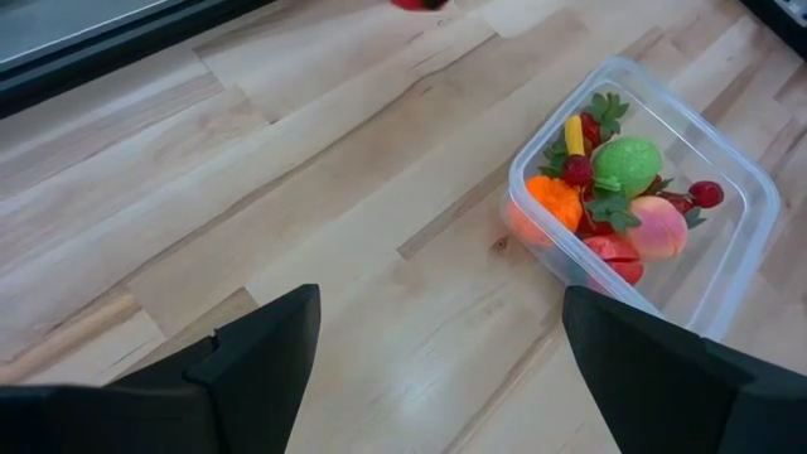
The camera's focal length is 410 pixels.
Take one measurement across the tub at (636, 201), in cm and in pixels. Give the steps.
Physical size ≈ 17.0 cm
Edges: (544, 126), (744, 291)
Apparent size = √((744 − 544)² + (291 − 126)²) = 259 px
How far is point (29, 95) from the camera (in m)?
0.27
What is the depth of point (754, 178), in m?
0.30
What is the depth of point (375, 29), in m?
0.36
